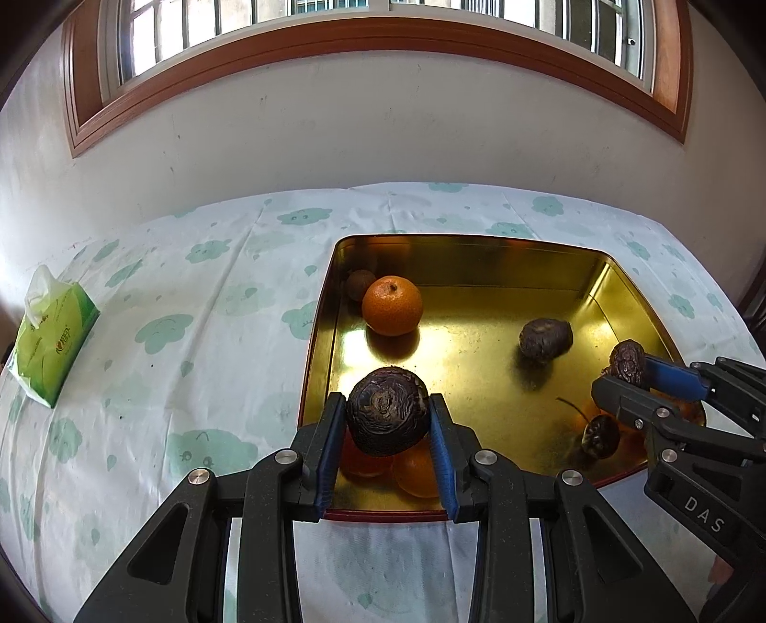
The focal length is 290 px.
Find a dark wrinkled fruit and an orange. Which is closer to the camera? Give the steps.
Dark wrinkled fruit: at (388, 416), depth ≈ 10.5 cm
Orange: at (391, 305), depth ≈ 18.6 cm
Comparison: 10.5 < 18.6
Closer to the camera: dark wrinkled fruit
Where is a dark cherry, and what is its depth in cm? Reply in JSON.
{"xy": [599, 434], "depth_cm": 12.6}
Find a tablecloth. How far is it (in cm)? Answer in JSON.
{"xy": [192, 335], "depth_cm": 20.5}
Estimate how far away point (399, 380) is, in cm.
11.1
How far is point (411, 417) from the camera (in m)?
0.103
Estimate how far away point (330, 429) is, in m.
0.090
